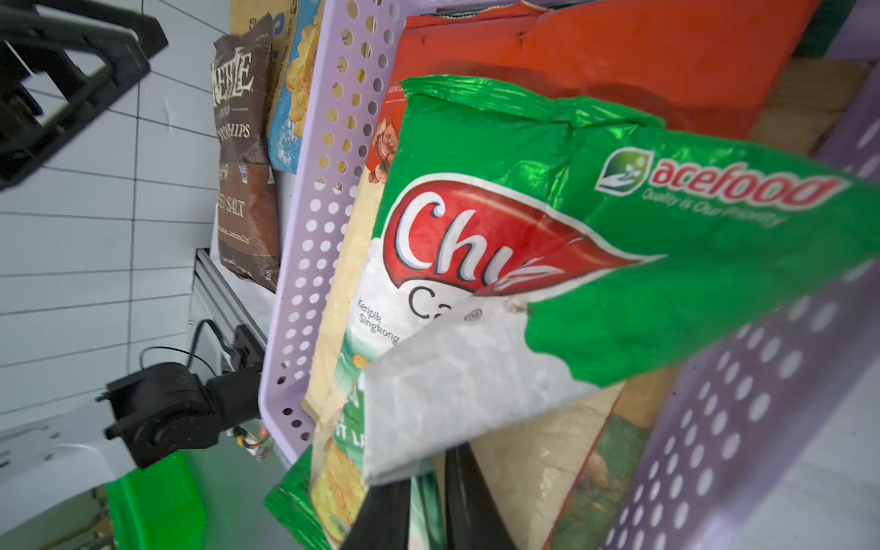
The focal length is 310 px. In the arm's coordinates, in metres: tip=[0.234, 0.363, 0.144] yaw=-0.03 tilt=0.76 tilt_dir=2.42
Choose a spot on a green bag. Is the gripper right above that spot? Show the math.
Green bag: at (624, 235)
Where the gripper would land: (494, 401)
Gap right in the image ≈ 0.047 m
Gap up in the image ≈ 0.063 m
Image right, in the arm's axes = (cos(yaw), sin(yaw)) = (cos(-0.03), sin(-0.03)) = (1.000, -0.030)
Image up, in the arm's axes = (-sin(yaw), cos(yaw)) = (0.030, 1.000)
Move = gap right × image right + gap up × image up = 0.047 × (1.000, -0.030) + 0.063 × (0.030, 1.000) = (0.049, 0.062) m
Target = tip + move = (0.234, 0.363) + (0.049, 0.062) = (0.283, 0.425) m
Length of the move = √(0.049² + 0.062²) = 0.079 m
Lined up (within 0.02 m)? 0.079 ≥ 0.02, so no
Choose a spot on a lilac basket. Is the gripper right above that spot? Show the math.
Lilac basket: at (698, 495)
Where the gripper would land: (494, 401)
Gap right in the image ≈ 0.068 m
Gap up in the image ≈ -0.017 m
Image right, in the arm's axes = (cos(yaw), sin(yaw)) = (cos(-0.03), sin(-0.03)) = (1.000, -0.030)
Image up, in the arm's axes = (-sin(yaw), cos(yaw)) = (0.030, 1.000)
Move = gap right × image right + gap up × image up = 0.068 × (1.000, -0.030) + (-0.017) × (0.030, 1.000) = (0.067, -0.019) m
Target = tip + move = (0.234, 0.363) + (0.067, -0.019) = (0.301, 0.344) m
Length of the move = √(0.067² + (-0.019)²) = 0.070 m
Lined up (within 0.02 m)? 0.070 ≥ 0.02, so no
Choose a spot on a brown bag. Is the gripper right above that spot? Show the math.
Brown bag: at (249, 250)
Where the gripper would land: (494, 401)
Gap right in the image ≈ -0.351 m
Gap up in the image ≈ 0.076 m
Image right, in the arm's axes = (cos(yaw), sin(yaw)) = (cos(-0.03), sin(-0.03)) = (1.000, -0.030)
Image up, in the arm's axes = (-sin(yaw), cos(yaw)) = (0.030, 1.000)
Move = gap right × image right + gap up × image up = -0.351 × (1.000, -0.030) + 0.076 × (0.030, 1.000) = (-0.349, 0.087) m
Target = tip + move = (0.234, 0.363) + (-0.349, 0.087) = (-0.115, 0.450) m
Length of the move = √((-0.349)² + 0.087²) = 0.360 m
Lined up (within 0.02 m)? 0.360 ≥ 0.02, so no
